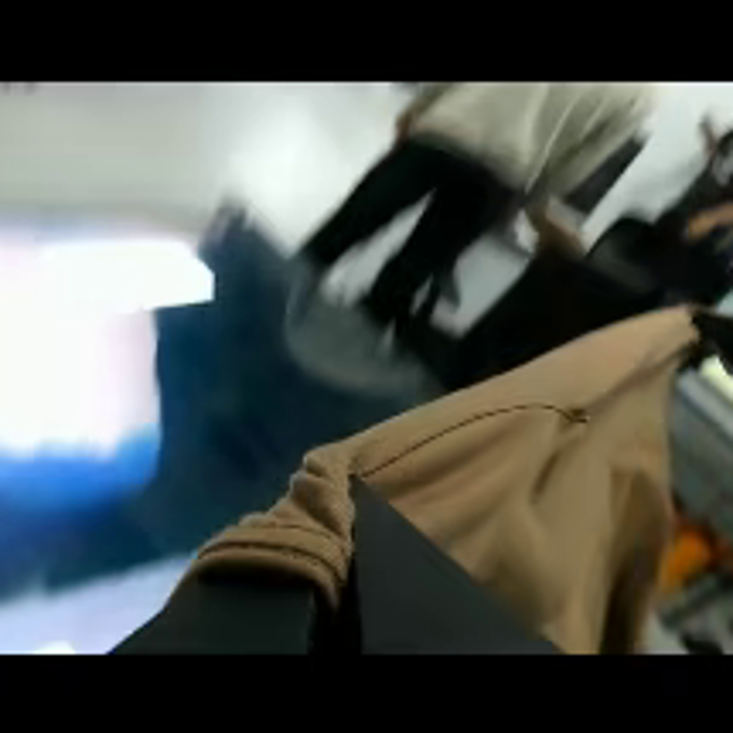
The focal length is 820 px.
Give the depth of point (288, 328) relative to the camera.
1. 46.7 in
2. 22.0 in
1.

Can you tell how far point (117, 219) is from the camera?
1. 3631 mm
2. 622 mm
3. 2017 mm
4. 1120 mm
4.

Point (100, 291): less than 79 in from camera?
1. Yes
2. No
1.

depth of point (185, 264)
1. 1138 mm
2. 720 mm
1.

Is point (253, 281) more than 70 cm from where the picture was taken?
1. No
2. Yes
2.

